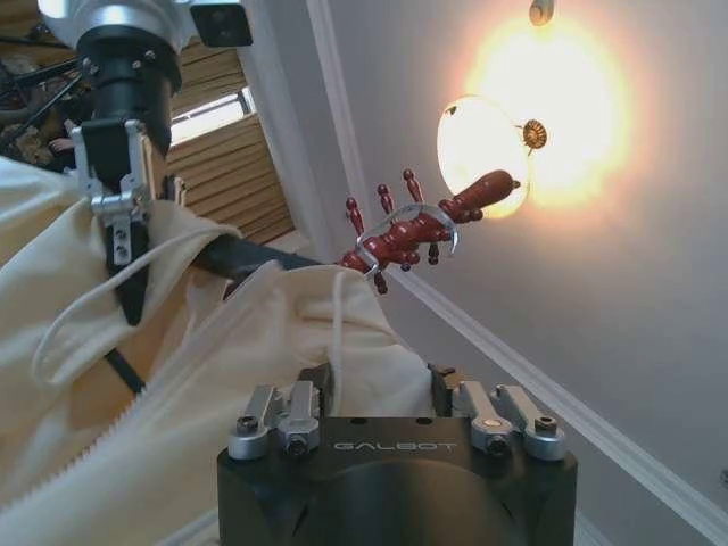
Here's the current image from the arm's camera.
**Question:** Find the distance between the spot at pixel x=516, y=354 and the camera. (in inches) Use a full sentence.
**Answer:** The spot at pixel x=516, y=354 appears at a camera distance of 127.1 inches.

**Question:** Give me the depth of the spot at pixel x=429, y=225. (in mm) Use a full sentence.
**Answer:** The spot at pixel x=429, y=225 is at a depth of 1116 millimetres.

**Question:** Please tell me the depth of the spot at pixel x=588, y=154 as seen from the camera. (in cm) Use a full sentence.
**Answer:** The distance from the camera to the spot at pixel x=588, y=154 is 194.7 centimetres.

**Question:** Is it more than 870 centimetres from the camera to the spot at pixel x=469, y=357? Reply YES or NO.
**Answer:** NO

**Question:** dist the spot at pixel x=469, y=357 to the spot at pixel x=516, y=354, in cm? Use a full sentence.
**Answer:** The Euclidean distance from the spot at pixel x=469, y=357 to the spot at pixel x=516, y=354 measures 48.5 centimetres.

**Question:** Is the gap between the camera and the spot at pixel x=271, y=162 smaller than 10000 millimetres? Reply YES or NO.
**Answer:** YES

